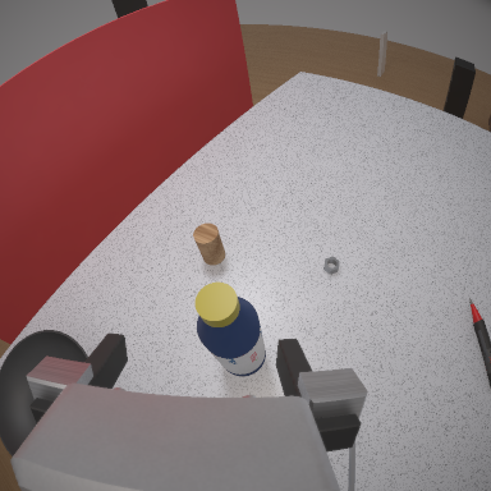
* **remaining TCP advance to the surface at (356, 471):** 0.06 m.
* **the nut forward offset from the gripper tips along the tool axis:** 0.22 m.
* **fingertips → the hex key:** 0.24 m.
